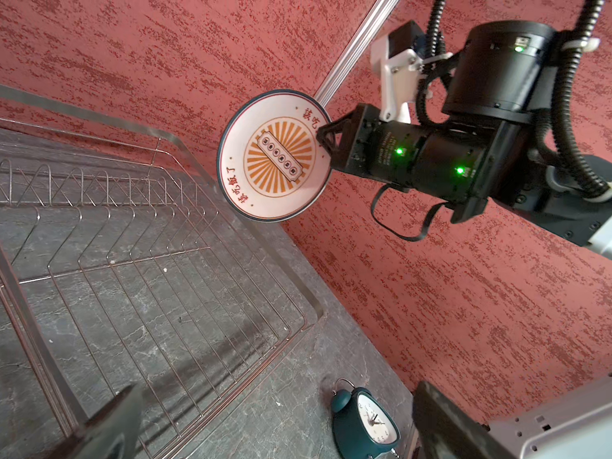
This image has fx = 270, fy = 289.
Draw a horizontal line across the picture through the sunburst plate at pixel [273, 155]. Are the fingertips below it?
yes
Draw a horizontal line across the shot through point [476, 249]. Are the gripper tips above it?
no
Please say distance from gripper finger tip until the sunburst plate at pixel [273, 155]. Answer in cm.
35.5 cm
